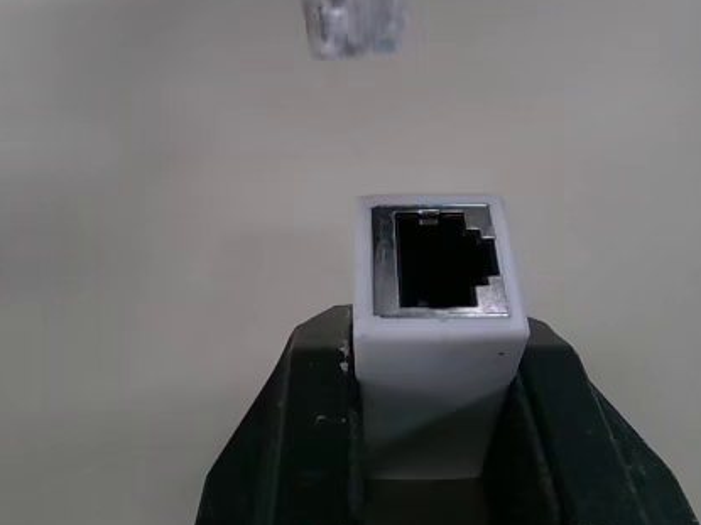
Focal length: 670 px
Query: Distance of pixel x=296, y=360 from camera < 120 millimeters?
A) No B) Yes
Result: B
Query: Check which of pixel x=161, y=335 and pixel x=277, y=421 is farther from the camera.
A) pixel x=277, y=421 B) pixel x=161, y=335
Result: B
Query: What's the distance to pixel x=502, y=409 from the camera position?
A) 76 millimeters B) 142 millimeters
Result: A
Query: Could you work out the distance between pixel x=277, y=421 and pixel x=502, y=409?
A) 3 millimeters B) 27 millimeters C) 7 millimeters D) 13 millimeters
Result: B
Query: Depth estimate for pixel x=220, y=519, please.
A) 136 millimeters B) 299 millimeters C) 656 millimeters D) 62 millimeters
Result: D
